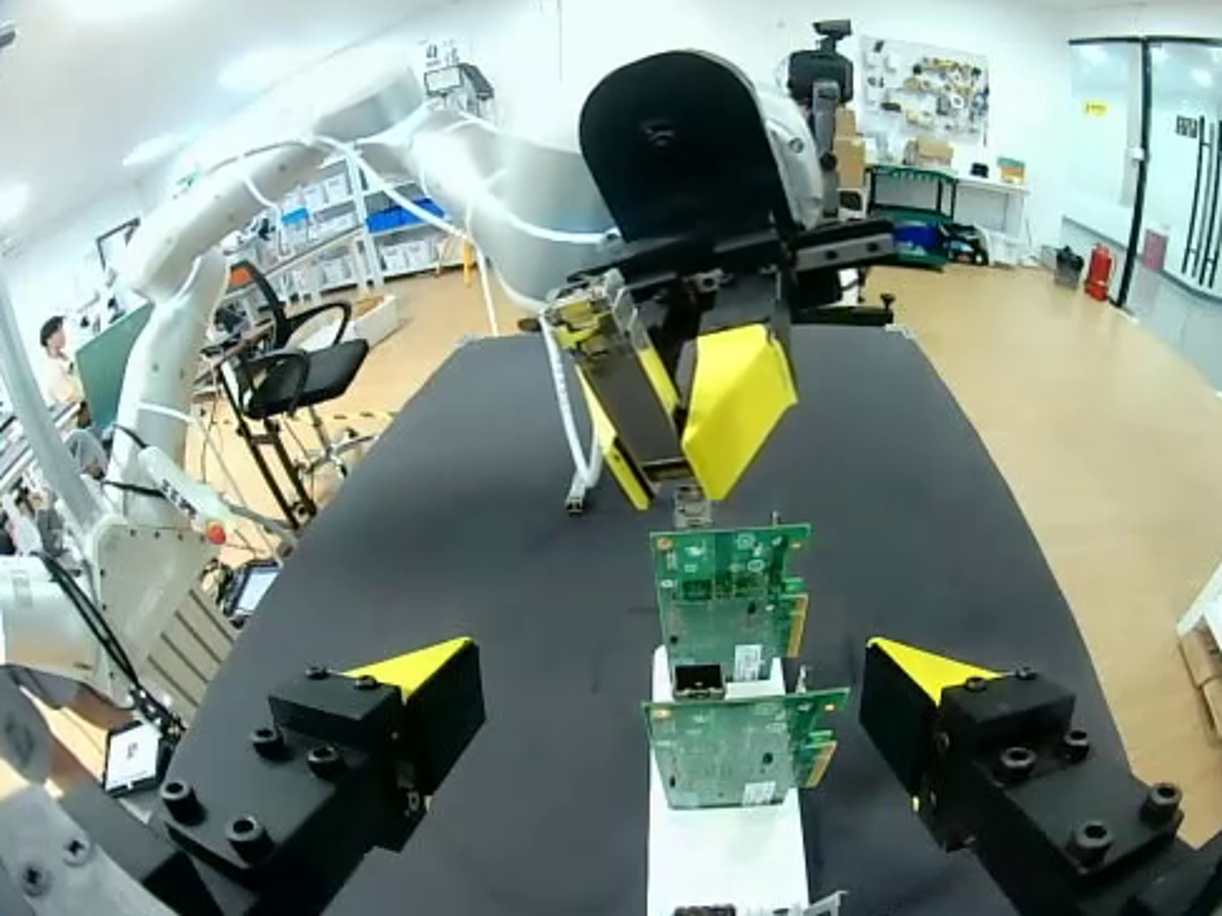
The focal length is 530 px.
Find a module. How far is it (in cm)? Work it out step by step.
Location: (733, 611)
Edges: (660, 616), (806, 607)
Span in pixels = √((806 - 660)² + (616 - 607)²) = 146 px
True span ≈ 6.7 cm
Depth = focal length · true span / span in pixels = 530 · 6.7 / 146 = 24.3 cm
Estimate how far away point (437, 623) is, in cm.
34.7
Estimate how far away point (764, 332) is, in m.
0.124
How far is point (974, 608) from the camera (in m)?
0.334
